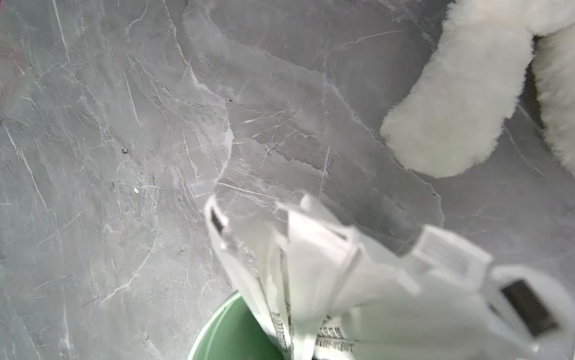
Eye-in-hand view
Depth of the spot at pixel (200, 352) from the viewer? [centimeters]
Around 12.3 cm
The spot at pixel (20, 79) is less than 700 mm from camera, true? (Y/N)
Y
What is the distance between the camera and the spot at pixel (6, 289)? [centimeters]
Around 33.0 cm
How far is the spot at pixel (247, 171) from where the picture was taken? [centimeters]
Around 29.1 cm
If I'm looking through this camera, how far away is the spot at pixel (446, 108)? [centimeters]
Around 21.0 cm
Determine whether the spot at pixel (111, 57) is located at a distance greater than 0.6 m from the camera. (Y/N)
N
